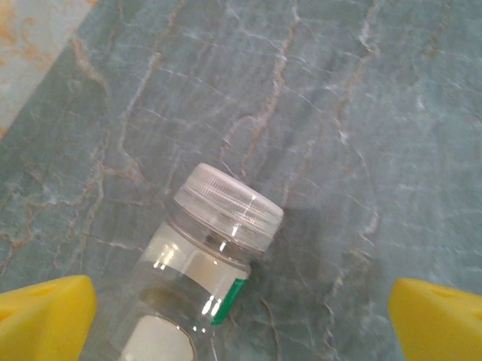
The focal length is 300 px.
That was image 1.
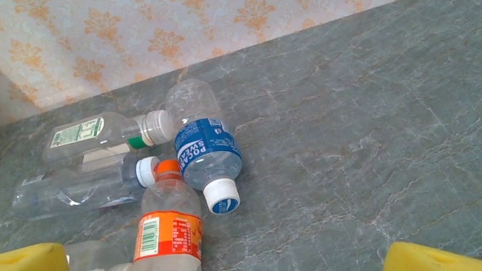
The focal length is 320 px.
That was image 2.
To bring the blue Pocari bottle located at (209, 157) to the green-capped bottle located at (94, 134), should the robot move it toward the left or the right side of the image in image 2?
Left.

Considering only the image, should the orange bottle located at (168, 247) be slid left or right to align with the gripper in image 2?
Right.

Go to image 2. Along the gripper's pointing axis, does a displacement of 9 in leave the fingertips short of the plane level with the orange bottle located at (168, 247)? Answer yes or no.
No.

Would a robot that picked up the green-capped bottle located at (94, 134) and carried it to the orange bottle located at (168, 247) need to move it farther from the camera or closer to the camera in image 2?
Closer.

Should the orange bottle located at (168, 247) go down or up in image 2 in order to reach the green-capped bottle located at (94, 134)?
Up.

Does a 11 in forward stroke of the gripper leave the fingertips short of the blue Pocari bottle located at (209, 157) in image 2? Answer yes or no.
No.

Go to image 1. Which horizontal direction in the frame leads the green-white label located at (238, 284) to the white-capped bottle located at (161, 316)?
Left.

